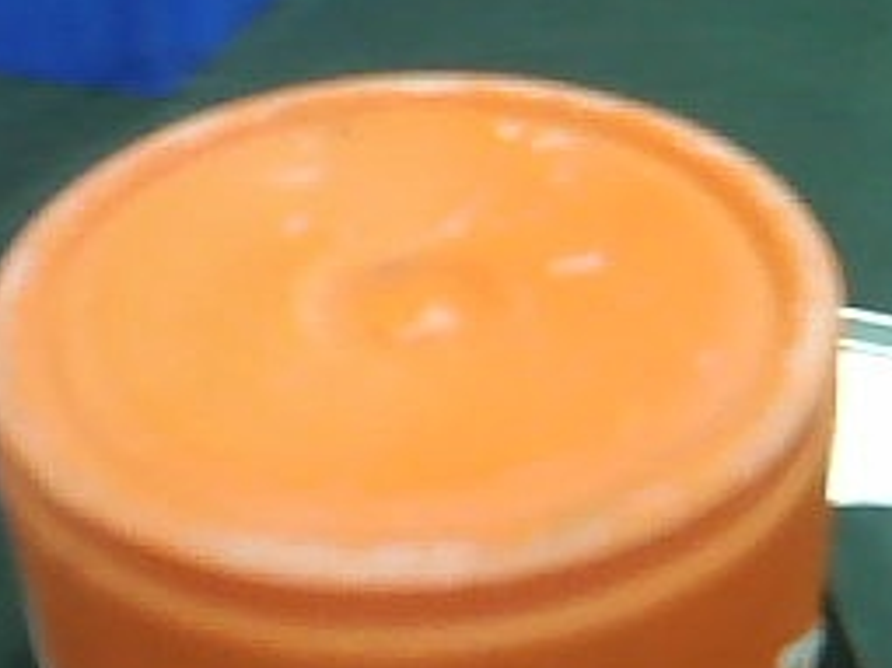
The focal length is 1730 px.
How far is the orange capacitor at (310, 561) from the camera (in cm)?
8.2
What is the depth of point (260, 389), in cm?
8.1
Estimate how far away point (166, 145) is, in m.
0.101
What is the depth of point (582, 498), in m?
0.074
